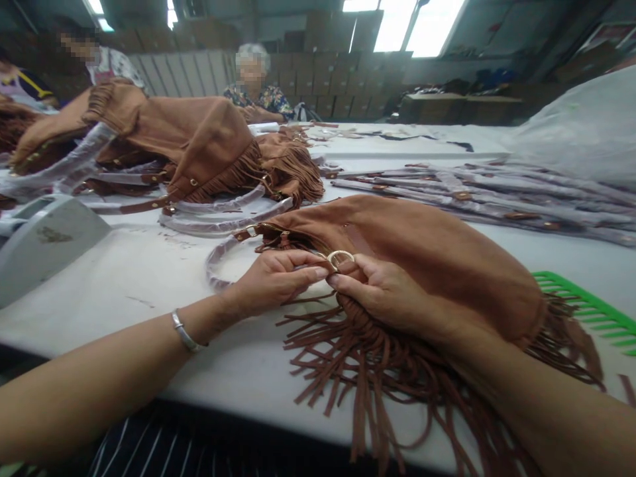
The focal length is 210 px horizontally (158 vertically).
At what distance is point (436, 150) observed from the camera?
0.978 m

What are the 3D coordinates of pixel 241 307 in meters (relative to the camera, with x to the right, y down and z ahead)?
(-0.074, 0.088, 0.190)

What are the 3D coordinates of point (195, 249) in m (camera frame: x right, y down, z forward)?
(-0.217, 0.027, 0.340)

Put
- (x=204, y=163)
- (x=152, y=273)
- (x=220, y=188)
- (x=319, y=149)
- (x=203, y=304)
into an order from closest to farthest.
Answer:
(x=203, y=304), (x=152, y=273), (x=204, y=163), (x=220, y=188), (x=319, y=149)

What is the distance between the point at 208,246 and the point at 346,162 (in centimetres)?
63.2

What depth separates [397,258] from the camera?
324 millimetres

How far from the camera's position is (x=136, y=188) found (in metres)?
0.501

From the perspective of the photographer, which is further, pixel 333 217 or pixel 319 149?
pixel 319 149

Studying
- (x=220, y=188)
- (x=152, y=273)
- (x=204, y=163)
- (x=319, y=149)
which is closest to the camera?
(x=152, y=273)

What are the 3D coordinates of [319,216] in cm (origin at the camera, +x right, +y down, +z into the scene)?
(0.0, -4.9, 35.6)

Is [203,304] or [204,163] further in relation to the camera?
[204,163]

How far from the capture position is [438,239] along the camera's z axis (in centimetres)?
31.2

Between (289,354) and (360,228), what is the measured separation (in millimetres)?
251

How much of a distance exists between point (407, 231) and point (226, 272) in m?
0.277

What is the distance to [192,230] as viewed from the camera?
359 mm

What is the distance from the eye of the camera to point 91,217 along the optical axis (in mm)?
316

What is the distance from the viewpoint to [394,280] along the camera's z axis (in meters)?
0.215

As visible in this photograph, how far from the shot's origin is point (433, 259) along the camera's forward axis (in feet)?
0.980

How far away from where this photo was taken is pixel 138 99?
1.463 ft

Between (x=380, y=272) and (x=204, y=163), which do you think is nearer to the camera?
(x=380, y=272)

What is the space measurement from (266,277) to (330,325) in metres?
0.127

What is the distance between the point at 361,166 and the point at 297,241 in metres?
0.544

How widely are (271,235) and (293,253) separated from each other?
149 millimetres
